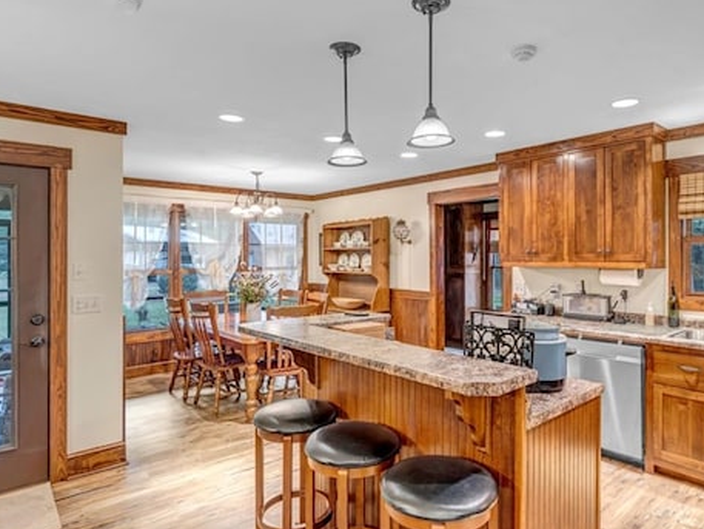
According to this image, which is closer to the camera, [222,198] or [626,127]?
[626,127]

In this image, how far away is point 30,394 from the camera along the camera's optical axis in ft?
10.9

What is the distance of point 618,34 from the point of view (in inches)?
82.6

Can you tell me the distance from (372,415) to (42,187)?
2670 millimetres

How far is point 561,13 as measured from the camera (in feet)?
6.36

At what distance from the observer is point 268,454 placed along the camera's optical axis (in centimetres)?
368

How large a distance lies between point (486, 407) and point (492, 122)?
2454mm

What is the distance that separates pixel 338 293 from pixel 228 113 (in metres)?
4.05

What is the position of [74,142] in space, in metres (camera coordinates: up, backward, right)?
(0.80, -3.52, -1.83)

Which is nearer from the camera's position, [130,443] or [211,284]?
[130,443]

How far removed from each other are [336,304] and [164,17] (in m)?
4.75

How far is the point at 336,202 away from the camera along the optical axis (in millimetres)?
7181

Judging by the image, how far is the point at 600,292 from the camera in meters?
3.94

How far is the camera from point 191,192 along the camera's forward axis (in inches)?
258

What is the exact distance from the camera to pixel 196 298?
5.87 meters

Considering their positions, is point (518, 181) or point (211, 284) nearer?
point (518, 181)

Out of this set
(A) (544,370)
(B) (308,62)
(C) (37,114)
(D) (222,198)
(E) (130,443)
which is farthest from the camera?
(D) (222,198)

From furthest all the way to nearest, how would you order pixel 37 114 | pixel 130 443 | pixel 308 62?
pixel 130 443 → pixel 37 114 → pixel 308 62

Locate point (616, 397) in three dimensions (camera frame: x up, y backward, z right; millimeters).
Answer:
(-931, -3230, 1864)

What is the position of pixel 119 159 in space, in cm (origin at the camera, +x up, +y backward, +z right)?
(74, -370, -163)

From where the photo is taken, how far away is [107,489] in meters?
3.22

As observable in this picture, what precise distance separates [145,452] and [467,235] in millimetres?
4486

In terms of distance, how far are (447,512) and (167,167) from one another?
496 cm
